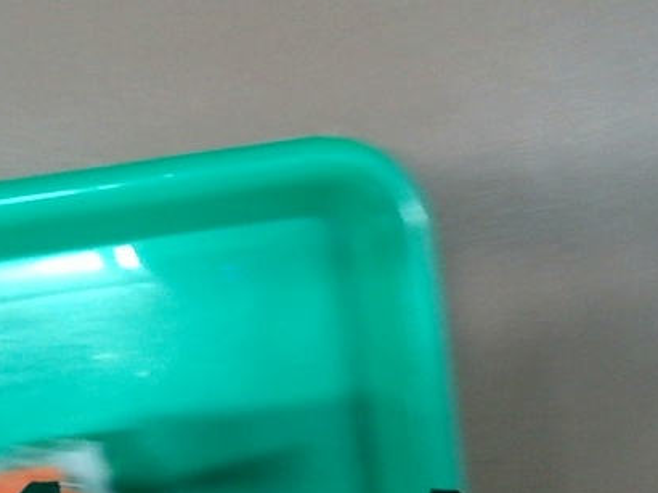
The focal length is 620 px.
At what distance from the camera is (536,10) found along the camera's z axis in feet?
0.684

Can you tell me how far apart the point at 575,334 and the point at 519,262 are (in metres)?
0.032

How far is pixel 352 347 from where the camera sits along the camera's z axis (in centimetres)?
20.1

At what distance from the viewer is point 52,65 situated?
189mm

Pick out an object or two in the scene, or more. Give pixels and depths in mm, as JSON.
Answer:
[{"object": "green tray", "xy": [89, 204], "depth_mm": 169}]

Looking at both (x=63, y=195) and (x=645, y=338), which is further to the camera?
(x=645, y=338)

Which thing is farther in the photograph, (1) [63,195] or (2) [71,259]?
(2) [71,259]

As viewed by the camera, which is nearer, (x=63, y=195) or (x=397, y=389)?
(x=63, y=195)

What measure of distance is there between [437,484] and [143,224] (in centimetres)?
11.6

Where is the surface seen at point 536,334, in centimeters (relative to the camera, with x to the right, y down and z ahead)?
(6.9, 3.0, 21.0)

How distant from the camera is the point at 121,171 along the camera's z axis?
169 mm

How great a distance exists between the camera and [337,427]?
0.661ft

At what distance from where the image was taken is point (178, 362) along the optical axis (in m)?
0.195

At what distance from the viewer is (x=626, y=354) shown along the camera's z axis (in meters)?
0.214

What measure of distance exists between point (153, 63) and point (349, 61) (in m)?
0.061

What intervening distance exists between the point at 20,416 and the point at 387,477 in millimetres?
120

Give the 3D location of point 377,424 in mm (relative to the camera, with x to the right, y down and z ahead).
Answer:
(16, 57, 199)

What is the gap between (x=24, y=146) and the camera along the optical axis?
188mm
